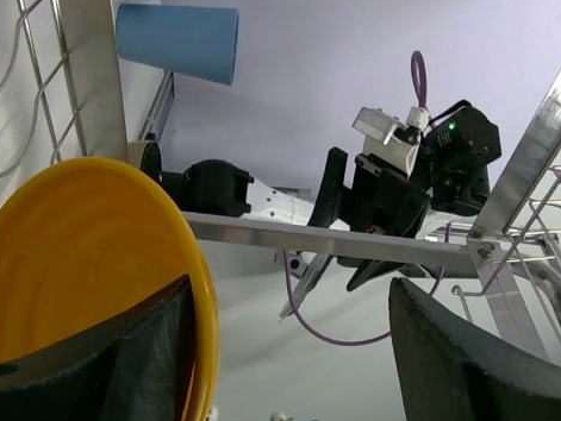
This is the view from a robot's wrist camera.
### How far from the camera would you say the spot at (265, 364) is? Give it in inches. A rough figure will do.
71

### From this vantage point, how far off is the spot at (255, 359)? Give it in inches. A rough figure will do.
70

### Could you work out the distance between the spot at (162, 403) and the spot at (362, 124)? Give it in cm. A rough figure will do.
38

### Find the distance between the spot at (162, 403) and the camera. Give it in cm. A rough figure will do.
11

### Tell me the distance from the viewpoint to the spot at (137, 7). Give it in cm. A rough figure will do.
54

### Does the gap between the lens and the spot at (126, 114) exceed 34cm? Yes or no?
Yes.

